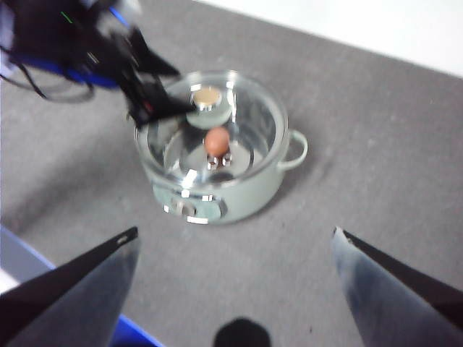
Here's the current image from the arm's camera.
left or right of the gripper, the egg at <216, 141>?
left

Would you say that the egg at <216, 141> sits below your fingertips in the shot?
no

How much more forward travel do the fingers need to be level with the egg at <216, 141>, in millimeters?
420

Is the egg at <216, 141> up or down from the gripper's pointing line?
down

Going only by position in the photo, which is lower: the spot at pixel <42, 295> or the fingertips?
the spot at pixel <42, 295>

